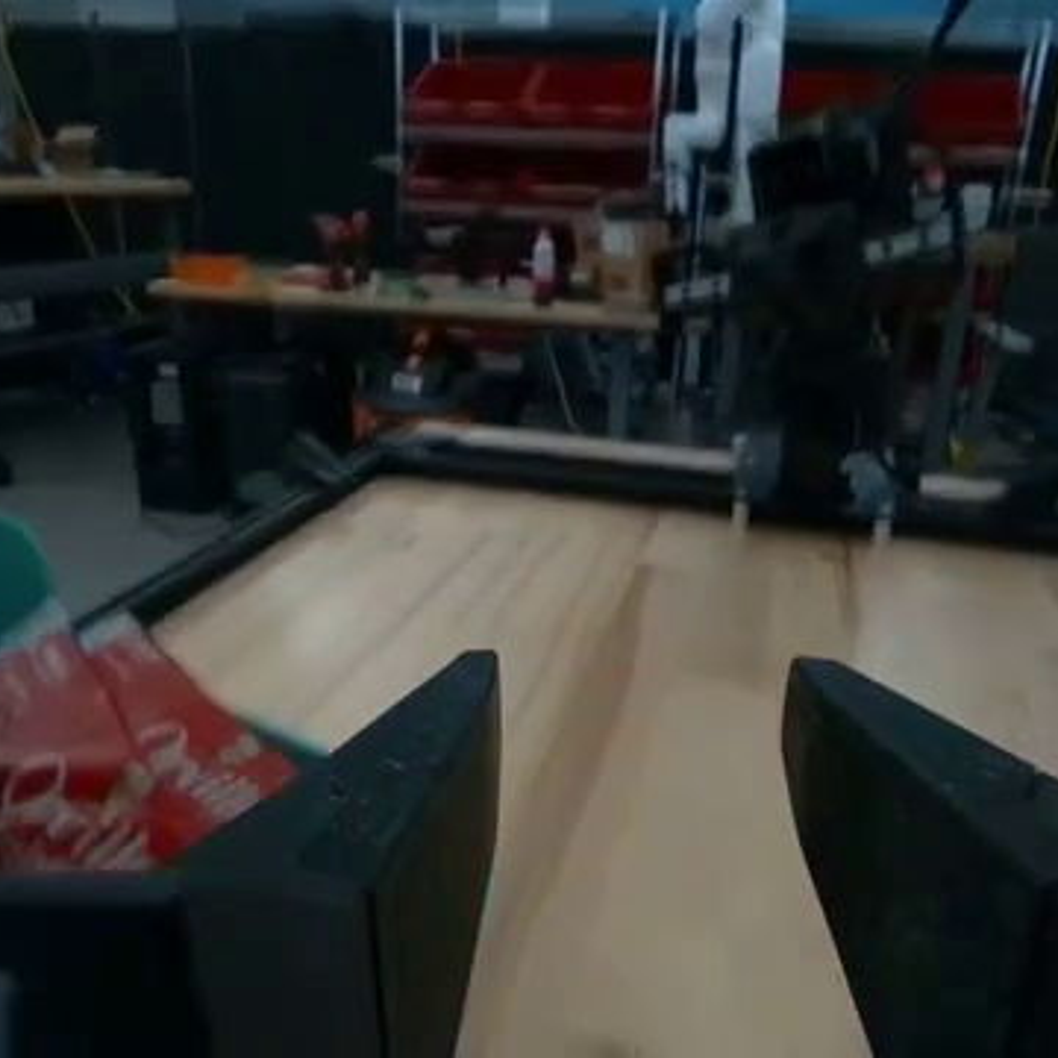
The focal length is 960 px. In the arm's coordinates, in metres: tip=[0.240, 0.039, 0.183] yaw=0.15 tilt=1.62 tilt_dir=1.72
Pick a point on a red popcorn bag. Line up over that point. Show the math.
Red popcorn bag: at (216, 768)
Going straight down, the gripper lands: below the picture
Error right in the picture: about -0.109 m
Error up in the picture: about 0.147 m
Picture right, in the arm's axes = (cos(yaw), sin(yaw)) = (cos(0.15), sin(0.15)) = (0.989, 0.149)
Picture up, in the arm's axes = (-sin(yaw), cos(yaw)) = (-0.149, 0.989)
Move = error right * picture right + error up * picture up = -0.109 * (0.989, 0.149) + 0.147 * (-0.149, 0.989) = (-0.130, 0.129) m
New position = tip + move = (0.240, 0.039) + (-0.130, 0.129) = (0.110, 0.168) m
Distance to move = sqrt((-0.130)^2 + 0.129^2) = 0.183 m
Lined up before moving (within 0.02 m)? 0.183 >= 0.02, so no
